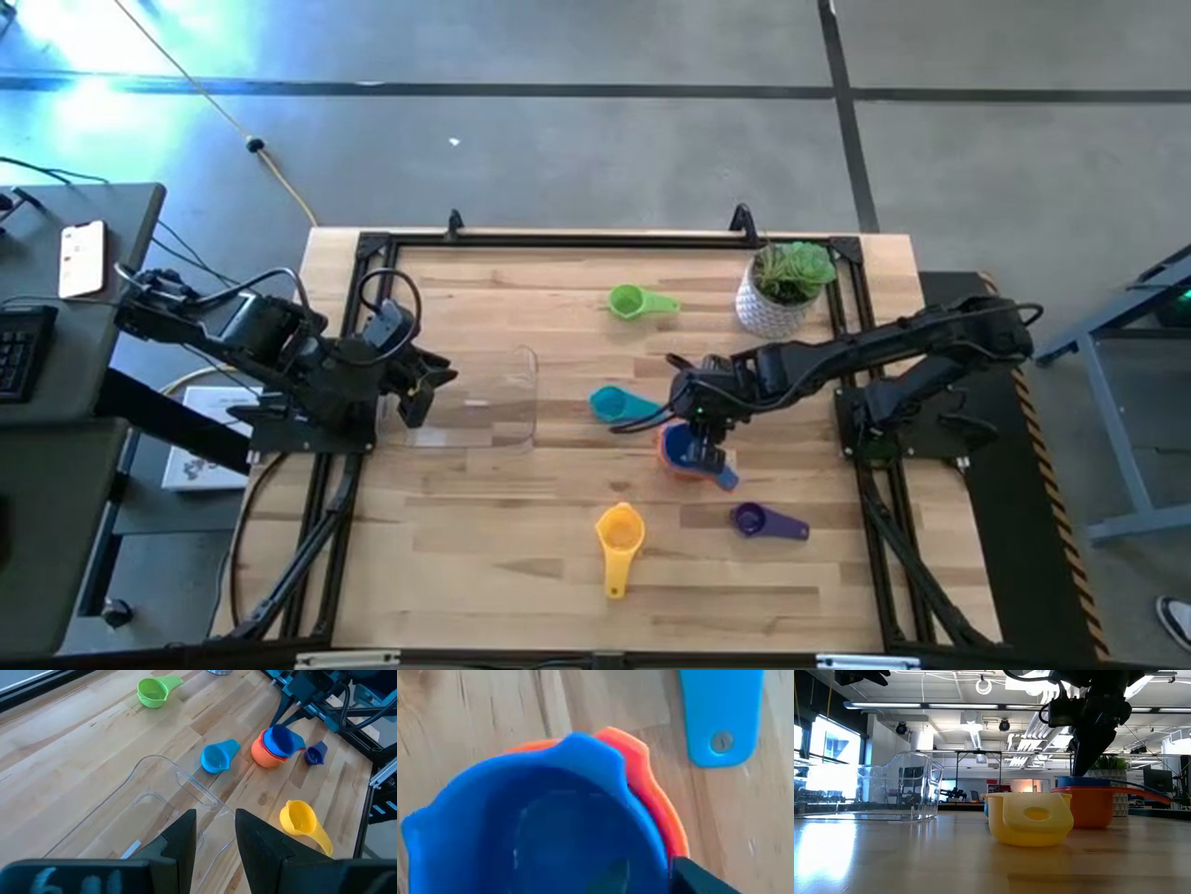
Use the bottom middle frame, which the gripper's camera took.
[request] Straight-line distance, the blue cup near (530, 866) to the surface at (646, 709)?
[reply] ~86 millimetres
[request] If I'm looking through this camera, how far away is the surface at (784, 810)?
[reply] ~177 millimetres
[request] Tell me the distance between the camera and the blue cup near (530, 866).
[reply] ~159 millimetres
[request] What distance is the surface at (554, 707) from the camera at?
[reply] ~190 millimetres
[request] Work out how far the surface at (677, 802) is from the camera's viewpoint.
[reply] ~182 millimetres
[request] What depth would a depth sensor at the camera report for the surface at (646, 709)?
[reply] ~186 millimetres
[request] Please estimate how far the surface at (554, 707) lies from the surface at (515, 698).
[reply] ~19 millimetres
